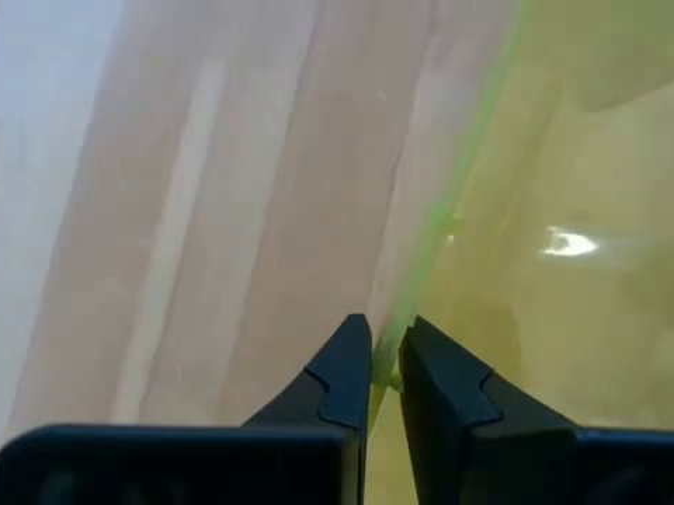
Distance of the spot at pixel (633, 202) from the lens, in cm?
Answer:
16cm.
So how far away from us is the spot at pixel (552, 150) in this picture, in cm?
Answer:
17cm.
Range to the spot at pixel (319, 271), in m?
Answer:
0.18m.
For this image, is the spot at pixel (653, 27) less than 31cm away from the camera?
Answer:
Yes.
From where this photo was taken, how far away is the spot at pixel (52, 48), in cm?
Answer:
21cm.
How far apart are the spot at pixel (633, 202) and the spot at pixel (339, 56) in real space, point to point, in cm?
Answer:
12cm.
